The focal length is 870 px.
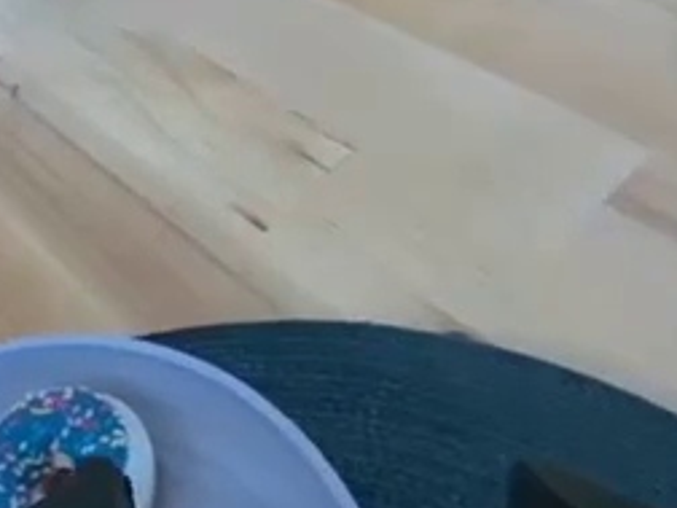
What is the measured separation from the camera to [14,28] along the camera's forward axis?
35.4 cm

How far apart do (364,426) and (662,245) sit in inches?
3.33

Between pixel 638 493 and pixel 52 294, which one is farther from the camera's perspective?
pixel 52 294

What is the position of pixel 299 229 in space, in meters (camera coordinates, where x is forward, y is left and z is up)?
(0.254, 0.012, 0.007)

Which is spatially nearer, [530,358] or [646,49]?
[530,358]

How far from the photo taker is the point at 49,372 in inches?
8.53

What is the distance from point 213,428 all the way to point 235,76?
14.0cm

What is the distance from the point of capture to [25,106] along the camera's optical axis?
12.66 inches

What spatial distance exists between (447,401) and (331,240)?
0.205 ft

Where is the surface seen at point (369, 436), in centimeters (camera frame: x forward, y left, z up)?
(20.8, -0.7, -4.4)

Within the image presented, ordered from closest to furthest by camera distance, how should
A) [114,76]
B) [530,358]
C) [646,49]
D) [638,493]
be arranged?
1. [638,493]
2. [530,358]
3. [646,49]
4. [114,76]

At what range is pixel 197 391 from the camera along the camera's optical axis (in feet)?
0.665

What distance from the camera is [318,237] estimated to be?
251 mm

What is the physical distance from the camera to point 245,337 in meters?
0.232

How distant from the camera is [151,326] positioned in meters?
0.247

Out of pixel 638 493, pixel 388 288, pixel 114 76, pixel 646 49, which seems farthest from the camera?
pixel 114 76

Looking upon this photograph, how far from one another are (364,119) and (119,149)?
8.4cm

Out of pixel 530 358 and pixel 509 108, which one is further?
pixel 509 108

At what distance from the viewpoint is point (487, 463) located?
0.197 m

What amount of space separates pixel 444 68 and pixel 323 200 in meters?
0.057

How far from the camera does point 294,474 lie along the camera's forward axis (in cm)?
18.6

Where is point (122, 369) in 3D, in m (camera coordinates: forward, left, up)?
(0.211, 0.054, -0.029)

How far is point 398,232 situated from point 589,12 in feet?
0.299
